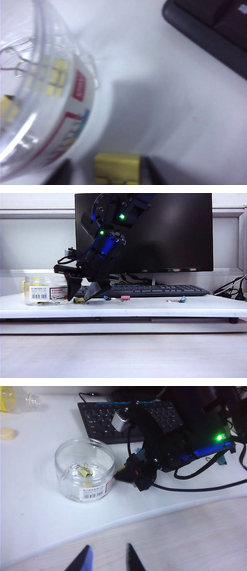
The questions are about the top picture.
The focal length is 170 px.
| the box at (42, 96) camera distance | 0.062 meters |
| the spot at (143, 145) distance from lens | 0.107 meters |
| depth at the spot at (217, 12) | 0.100 meters |
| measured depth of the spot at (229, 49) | 0.100 meters |
